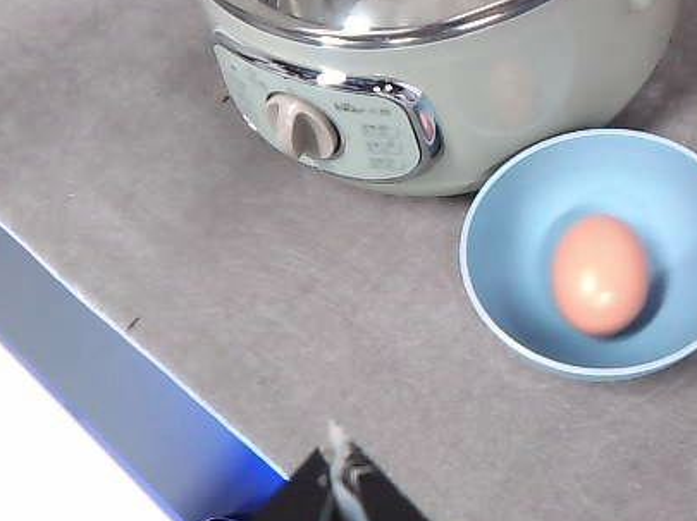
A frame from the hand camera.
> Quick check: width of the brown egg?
0.041m.
